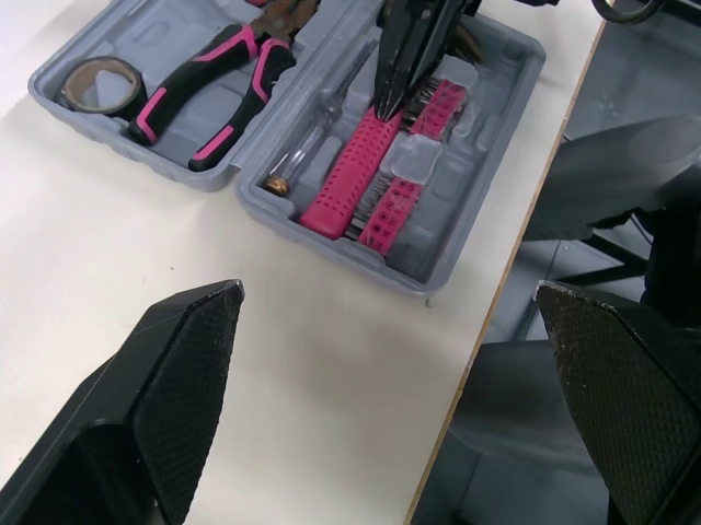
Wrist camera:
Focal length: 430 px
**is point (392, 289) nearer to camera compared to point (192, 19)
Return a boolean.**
True

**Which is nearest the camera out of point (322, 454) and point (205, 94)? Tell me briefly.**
Point (322, 454) is the nearer one.

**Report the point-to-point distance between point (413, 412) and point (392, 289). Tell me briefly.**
Just about 6.0 centimeters.

